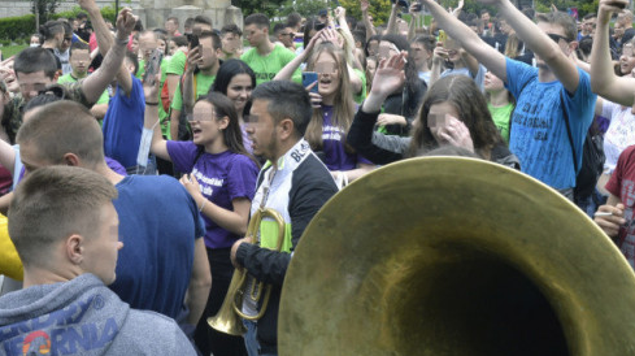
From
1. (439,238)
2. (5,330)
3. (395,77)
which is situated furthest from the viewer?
(395,77)

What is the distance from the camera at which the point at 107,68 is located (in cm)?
454

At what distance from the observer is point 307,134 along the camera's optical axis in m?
4.69

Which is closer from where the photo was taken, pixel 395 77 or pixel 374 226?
pixel 374 226

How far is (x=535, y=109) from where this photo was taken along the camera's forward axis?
13.9 ft

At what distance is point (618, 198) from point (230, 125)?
2.01 metres

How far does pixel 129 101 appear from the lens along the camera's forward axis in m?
4.94

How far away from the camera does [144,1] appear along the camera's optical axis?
59.9 ft

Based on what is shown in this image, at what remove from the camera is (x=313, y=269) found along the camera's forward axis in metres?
2.25

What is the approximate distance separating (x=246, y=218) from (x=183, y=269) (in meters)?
1.05

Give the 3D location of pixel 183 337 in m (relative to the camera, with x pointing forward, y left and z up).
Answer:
(1.89, 0.32, -0.38)

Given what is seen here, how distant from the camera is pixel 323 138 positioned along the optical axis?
4.74m

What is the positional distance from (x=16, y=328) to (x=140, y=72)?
6657 millimetres

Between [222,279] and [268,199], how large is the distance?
96 cm

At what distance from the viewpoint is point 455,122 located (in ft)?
10.7

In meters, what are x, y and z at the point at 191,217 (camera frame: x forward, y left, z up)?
(3.02, 0.48, -0.15)

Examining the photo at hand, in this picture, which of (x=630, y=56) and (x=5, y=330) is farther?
(x=630, y=56)

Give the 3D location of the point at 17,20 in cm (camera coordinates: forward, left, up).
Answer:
(3978, 1532, 806)

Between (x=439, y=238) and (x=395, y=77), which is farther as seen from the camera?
(x=395, y=77)

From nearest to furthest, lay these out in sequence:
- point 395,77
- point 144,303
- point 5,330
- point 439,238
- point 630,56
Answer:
point 5,330
point 439,238
point 144,303
point 395,77
point 630,56

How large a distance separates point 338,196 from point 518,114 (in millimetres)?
2525

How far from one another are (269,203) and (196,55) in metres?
3.16

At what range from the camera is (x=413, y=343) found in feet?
7.63
